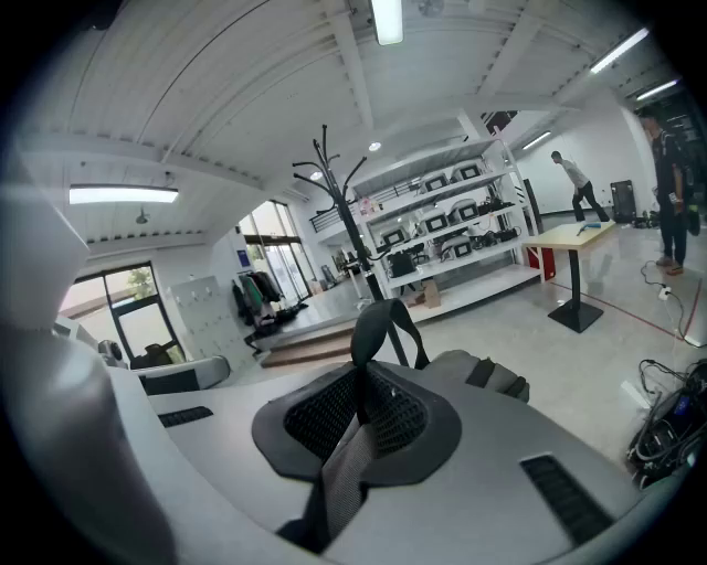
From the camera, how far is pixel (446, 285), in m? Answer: The depth is 2.319 m.
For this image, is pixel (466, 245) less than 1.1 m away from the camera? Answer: No
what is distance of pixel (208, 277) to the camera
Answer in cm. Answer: Estimated at 240.6 cm.
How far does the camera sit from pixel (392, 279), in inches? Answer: It's roughly 79.5 in from the lens.
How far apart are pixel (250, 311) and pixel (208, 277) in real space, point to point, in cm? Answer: That's roughly 119.2 cm.
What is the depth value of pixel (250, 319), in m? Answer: That's 3.269 m.
